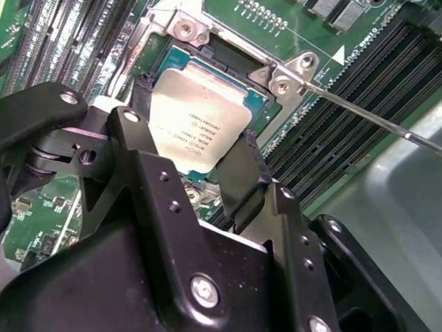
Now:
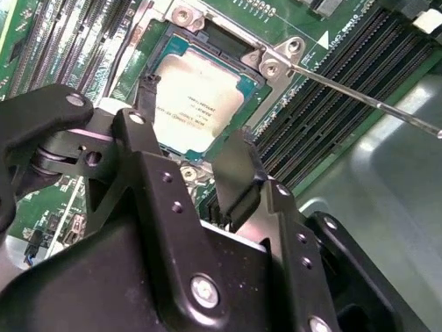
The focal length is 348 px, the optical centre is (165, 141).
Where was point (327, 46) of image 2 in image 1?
[343, 62]
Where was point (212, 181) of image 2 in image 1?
[217, 202]
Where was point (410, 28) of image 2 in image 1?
[436, 43]
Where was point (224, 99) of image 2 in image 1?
[229, 117]
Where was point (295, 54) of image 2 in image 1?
[307, 70]
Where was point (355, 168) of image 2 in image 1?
[370, 188]
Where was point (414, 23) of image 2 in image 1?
[441, 39]
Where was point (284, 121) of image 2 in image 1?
[295, 141]
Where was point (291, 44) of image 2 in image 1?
[304, 59]
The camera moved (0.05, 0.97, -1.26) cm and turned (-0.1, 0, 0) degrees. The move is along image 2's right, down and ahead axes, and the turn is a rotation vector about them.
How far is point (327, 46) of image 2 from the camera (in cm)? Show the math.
In image 1: (343, 62)
Lens distortion: small
With the camera's turn undone = (343, 62) rotated by (0.1, 0, 0) degrees = (343, 61)
Shift in x = 343 − 327 = 16 px
Pixels from centre = 343 − 165 = 178 px
Depth = (focal length × move right − pixels from centre × move ahead) ÷ shift = (348 × 0.05 − 178 × (-1.26)) ÷ 16 = (17.4 − (-224.28)) ÷ 16 = 241.68 ÷ 16 = 15.1 cm
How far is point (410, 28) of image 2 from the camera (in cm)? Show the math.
In image 1: (436, 43)
Lens distortion: small
With the camera's turn undone = (436, 43) rotated by (0.1, 0, 0) degrees = (436, 42)
Shift in x = 436 − 410 = 26 px
Pixels from centre = 436 − 165 = 271 px
Depth = (focal length × move right − pixels from centre × move ahead) ÷ shift = (348 × 0.05 − 271 × (-1.26)) ÷ 26 = (17.4 − (-341.46)) ÷ 26 = 358.86 ÷ 26 = 13.8 cm
